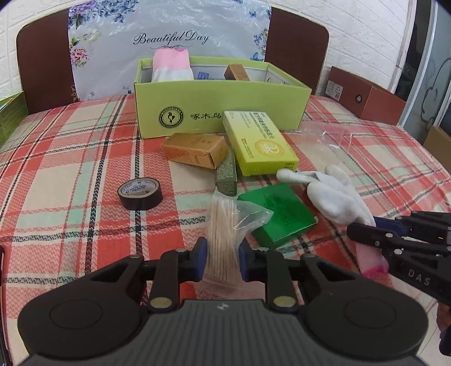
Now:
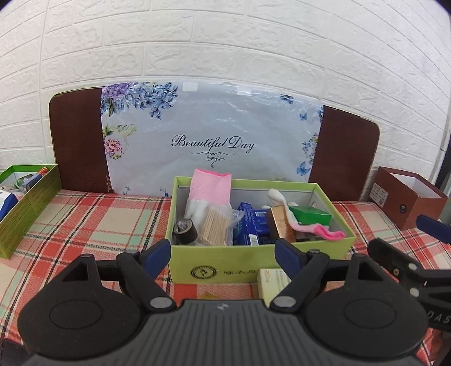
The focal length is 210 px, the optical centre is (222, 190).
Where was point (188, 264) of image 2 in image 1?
[155, 105]
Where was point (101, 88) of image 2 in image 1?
[68, 8]
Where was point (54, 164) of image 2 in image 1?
[20, 91]
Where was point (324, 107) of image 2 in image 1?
[272, 8]
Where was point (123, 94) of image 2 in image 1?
[89, 8]
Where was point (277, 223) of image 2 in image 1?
[236, 75]
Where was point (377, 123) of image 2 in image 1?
[326, 27]
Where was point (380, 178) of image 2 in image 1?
[333, 76]
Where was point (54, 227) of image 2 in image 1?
[23, 137]
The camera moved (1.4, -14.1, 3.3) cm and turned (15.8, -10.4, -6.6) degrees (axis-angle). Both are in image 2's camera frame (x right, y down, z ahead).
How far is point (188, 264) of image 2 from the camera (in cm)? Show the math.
Same point in image 1: (155, 105)
Lens distortion: too large to triangulate
Depth ≈ 25.8 cm
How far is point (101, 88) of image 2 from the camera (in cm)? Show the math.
Same point in image 1: (68, 8)
Lens distortion: too large to triangulate
Depth ≈ 35.7 cm
